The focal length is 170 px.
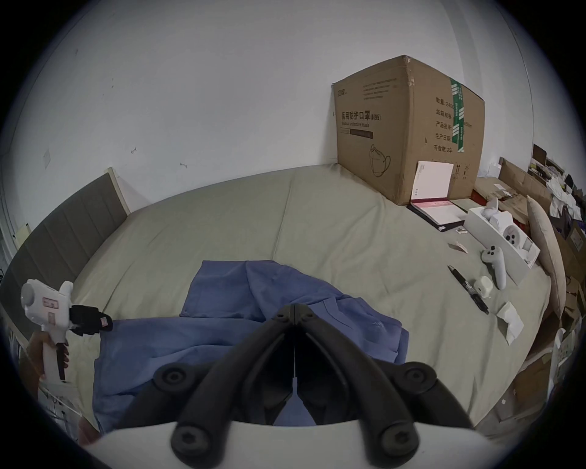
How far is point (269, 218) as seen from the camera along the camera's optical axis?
0.512 m

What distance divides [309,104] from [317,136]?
0.658ft

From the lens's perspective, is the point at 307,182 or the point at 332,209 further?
the point at 307,182

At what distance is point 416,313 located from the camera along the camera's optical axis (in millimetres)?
221

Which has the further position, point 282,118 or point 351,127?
point 282,118

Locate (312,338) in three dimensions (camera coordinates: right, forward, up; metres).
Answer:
(0.009, 0.072, -0.049)

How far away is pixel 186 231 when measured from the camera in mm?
514

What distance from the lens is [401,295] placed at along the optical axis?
0.255 meters

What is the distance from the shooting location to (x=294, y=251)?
1.246 ft

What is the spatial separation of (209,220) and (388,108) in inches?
28.34

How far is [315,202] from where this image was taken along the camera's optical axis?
56.3 cm

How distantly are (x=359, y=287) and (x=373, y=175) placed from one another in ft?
1.739

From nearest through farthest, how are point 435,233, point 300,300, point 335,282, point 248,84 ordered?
point 300,300 < point 335,282 < point 435,233 < point 248,84

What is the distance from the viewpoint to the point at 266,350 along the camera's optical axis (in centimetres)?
6.4

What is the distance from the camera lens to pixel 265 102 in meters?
0.743

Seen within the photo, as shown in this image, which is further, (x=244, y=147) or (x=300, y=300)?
(x=244, y=147)

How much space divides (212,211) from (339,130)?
31.30 inches

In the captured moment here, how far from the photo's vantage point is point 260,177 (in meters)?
0.880

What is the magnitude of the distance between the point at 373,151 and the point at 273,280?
24.14 inches

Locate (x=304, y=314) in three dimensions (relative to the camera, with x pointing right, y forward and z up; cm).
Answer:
(0.7, 9.2, -4.5)

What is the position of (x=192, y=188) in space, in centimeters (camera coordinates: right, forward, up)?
(-63.0, 94.7, 29.0)

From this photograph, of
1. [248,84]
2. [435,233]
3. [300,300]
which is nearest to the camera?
[300,300]

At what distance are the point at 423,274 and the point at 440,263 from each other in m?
0.070
